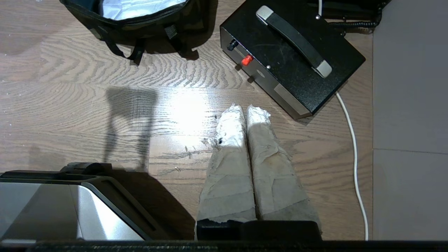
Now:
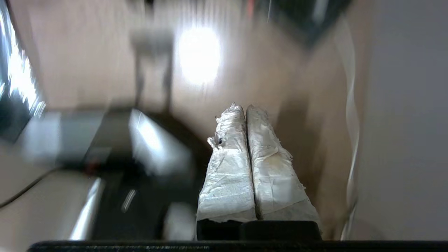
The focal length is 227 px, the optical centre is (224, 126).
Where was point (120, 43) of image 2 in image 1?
[95, 100]
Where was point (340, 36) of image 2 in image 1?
[337, 111]
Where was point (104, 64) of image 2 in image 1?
[70, 122]
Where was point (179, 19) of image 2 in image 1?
[165, 81]
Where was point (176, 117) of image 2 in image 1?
[147, 191]
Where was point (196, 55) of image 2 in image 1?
[180, 120]
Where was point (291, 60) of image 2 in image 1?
[286, 132]
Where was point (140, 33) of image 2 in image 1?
[120, 92]
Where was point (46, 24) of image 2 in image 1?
[13, 74]
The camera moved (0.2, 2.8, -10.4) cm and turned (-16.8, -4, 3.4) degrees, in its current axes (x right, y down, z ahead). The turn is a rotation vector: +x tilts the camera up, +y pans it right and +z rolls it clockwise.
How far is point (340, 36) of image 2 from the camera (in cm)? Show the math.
Match in image 1: (337, 111)
Lens distortion: small
Corrected for the turn = (337, 111) rotated by (16.8, 4, -3.4) degrees = (363, 30)
Disparity in x = 363 - 340 = 23 px
Pixels from centre = 363 - 224 = 139 px
Depth = (focal length * move right - pixels from centre * move ahead) / disparity = (227 * 0.2 - 139 * (-10.4)) / 23 = (45.4 - (-1445.6)) / 23 = 1491 / 23 = 64.8 cm
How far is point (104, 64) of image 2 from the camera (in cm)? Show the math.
Match in image 1: (70, 122)
Lens distortion: small
Corrected for the turn = (70, 122) rotated by (16.8, 4, -3.4) degrees = (84, 64)
Disparity in x = 84 - 104 = -20 px
Pixels from centre = 84 - 224 = -140 px
Depth = (focal length * move right - pixels from centre * move ahead) / disparity = (227 * 0.2 - (-140) * (-10.4)) / (-20) = (45.4 - 1456) / (-20) = -1410.6 / (-20) = 70.5 cm
